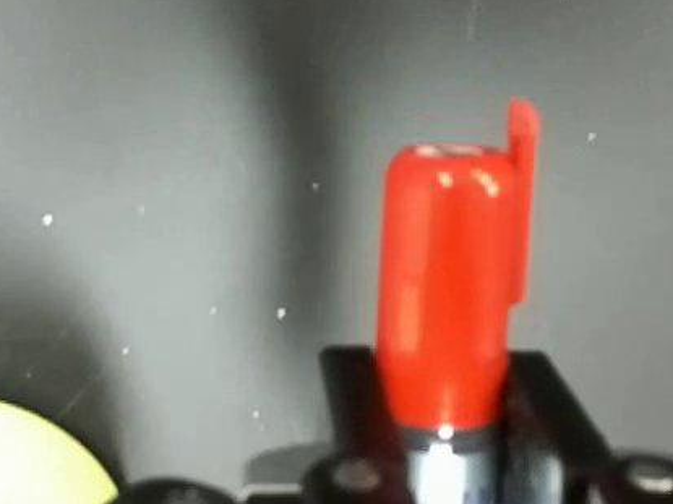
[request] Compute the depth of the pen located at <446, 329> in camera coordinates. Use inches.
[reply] It's about 6.2 in away.
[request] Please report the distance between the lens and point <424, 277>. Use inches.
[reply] Approximately 6.2 in.
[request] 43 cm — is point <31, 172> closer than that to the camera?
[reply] yes
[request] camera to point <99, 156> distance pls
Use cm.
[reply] About 25.1 cm.
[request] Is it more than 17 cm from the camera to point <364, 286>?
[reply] yes
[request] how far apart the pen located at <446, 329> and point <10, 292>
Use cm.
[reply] Around 13.2 cm.
